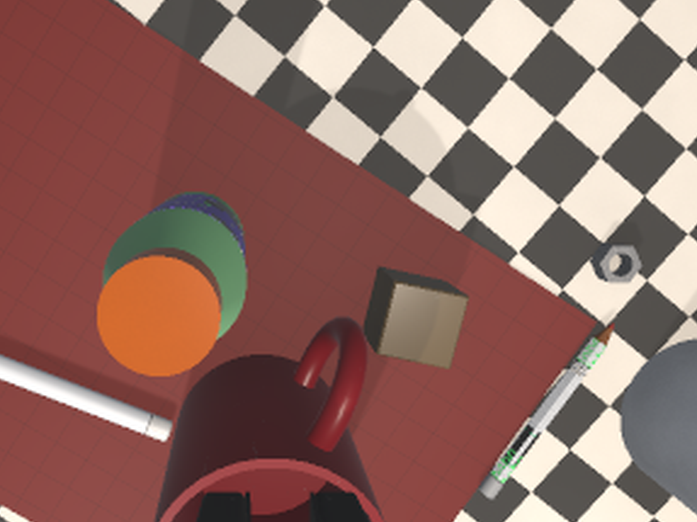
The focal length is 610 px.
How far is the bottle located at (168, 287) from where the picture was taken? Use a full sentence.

The distance between the lens and the bottle located at (168, 287) is 14.3 cm.

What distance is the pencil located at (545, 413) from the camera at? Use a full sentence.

The camera is separated from the pencil located at (545, 413) by 29.6 cm.

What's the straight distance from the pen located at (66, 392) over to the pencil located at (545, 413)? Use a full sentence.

The Euclidean distance from the pen located at (66, 392) to the pencil located at (545, 413) measures 21.2 cm.

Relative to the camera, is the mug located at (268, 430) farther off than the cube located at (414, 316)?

no

